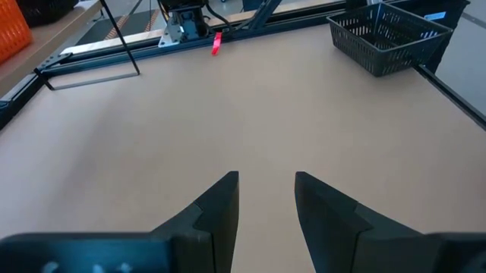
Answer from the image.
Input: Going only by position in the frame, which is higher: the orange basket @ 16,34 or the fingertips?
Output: The orange basket @ 16,34
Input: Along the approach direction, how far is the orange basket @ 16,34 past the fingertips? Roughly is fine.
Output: 20 cm
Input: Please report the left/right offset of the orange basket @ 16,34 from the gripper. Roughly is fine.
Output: Left 27 cm
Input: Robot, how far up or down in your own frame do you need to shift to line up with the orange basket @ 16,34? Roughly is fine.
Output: Up 7 cm
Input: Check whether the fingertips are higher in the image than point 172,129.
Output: No
